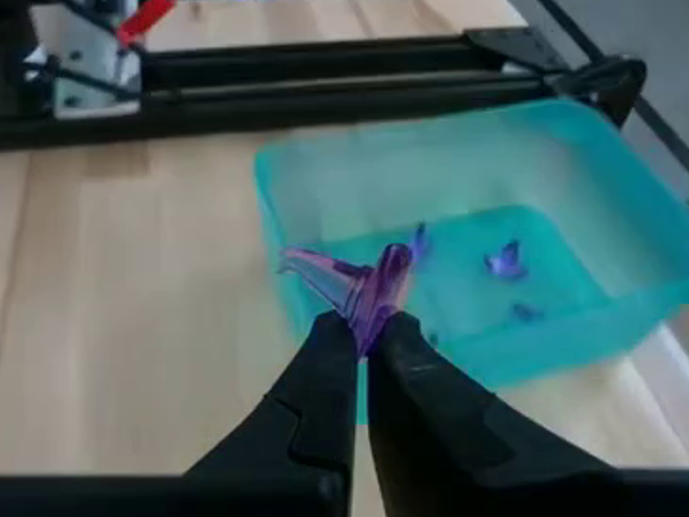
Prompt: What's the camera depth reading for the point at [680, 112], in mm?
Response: 1941 mm, roughly.

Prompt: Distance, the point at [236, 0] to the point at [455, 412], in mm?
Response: ~507 mm

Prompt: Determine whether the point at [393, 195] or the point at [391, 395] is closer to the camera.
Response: The point at [391, 395] is closer to the camera.

